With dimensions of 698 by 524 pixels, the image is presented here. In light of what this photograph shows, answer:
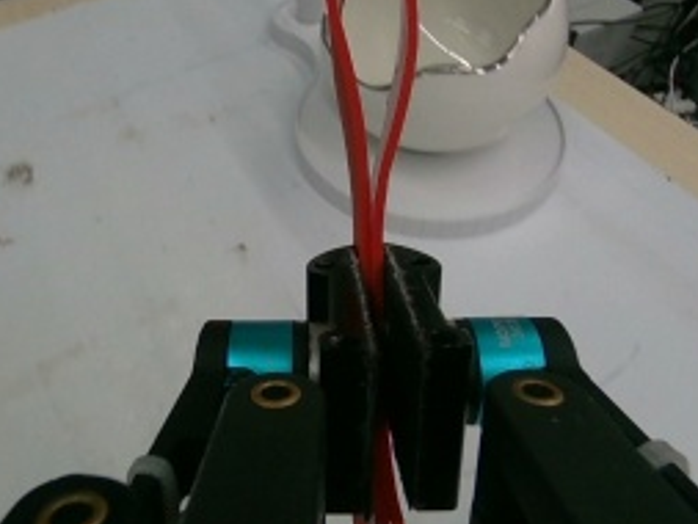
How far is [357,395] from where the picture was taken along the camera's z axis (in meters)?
0.081

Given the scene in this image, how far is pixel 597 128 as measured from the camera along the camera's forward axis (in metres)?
0.404

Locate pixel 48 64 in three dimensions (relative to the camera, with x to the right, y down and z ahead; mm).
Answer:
(-224, -147, 432)

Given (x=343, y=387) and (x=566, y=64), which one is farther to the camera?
(x=566, y=64)

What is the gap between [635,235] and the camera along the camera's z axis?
0.347m

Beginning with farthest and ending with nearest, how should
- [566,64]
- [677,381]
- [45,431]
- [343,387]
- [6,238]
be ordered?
[566,64] > [6,238] > [677,381] > [45,431] > [343,387]

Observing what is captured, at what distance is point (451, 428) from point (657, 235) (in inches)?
12.32

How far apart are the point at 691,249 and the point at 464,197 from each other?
0.128m

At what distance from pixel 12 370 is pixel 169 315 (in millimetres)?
79

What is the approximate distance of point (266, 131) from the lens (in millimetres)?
391

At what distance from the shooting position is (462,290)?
31.8 centimetres

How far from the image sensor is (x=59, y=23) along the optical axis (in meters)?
0.466

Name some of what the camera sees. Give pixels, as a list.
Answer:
- red looped strap (371, 111)

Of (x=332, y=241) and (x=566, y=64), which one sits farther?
(x=566, y=64)

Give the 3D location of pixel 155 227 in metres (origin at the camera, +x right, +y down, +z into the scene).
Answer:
(-0.111, -0.020, 0.337)

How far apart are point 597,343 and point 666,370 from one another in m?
0.033

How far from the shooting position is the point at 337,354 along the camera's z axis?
8.0 centimetres

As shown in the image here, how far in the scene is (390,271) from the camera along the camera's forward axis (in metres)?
0.100
